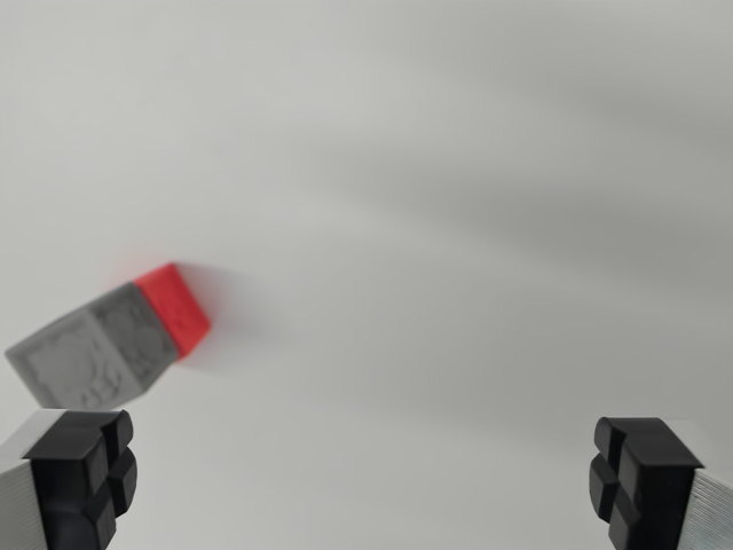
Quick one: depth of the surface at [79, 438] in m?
The camera is 0.094 meters from the surface at [79, 438].

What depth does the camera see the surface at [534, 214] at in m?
0.386 meters or so.

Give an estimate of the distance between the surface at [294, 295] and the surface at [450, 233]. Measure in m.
Straight line: 0.115 meters.

